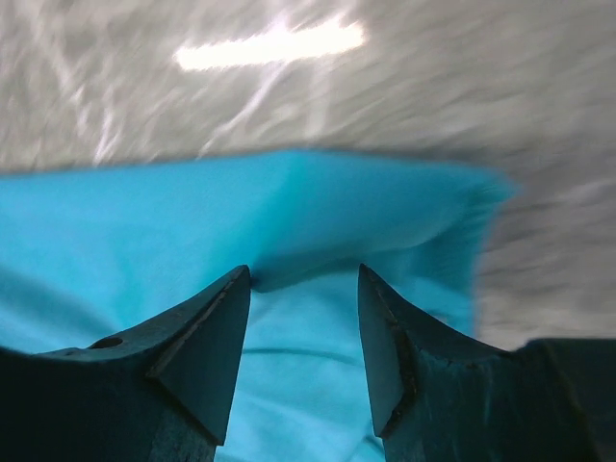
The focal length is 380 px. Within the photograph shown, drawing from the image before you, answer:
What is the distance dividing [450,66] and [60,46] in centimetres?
16.5

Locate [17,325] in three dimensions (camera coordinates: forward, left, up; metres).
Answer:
(0.277, 0.221, -0.072)

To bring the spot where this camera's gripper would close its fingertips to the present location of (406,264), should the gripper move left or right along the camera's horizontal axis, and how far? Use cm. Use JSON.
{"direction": "right", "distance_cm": 4.2}

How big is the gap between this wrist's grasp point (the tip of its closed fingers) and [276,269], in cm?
2.7

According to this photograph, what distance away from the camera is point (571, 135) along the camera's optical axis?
0.118m

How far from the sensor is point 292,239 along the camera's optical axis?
0.535 ft

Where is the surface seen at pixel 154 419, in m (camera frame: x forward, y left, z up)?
(0.065, 0.028, -0.033)

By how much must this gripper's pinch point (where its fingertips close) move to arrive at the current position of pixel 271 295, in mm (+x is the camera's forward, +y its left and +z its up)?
(35, 16, -14)

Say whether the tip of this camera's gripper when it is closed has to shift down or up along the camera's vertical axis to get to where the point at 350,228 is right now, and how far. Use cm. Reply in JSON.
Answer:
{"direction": "up", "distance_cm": 1.9}

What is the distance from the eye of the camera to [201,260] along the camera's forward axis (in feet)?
0.626

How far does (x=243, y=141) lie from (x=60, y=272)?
158 mm

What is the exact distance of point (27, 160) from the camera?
0.202m

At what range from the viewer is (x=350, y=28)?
12.5 cm

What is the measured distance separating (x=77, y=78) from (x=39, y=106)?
3.2cm

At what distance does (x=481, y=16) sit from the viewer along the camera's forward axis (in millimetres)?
112

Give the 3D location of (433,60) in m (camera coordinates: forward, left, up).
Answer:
(0.121, -0.038, 0.055)

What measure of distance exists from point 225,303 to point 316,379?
4.19 inches

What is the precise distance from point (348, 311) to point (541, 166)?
0.320ft

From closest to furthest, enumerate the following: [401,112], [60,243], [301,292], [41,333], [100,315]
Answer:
[401,112] → [301,292] → [60,243] → [100,315] → [41,333]

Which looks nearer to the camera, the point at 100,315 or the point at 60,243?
the point at 60,243

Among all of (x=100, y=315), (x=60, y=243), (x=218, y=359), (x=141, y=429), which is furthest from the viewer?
(x=100, y=315)

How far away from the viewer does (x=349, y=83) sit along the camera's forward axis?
13.3cm

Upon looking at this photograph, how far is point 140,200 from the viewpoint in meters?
0.184

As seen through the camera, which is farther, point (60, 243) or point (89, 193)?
point (60, 243)

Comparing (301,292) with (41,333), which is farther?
(41,333)

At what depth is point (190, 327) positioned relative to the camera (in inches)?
3.42

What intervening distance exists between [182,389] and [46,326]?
0.250 meters
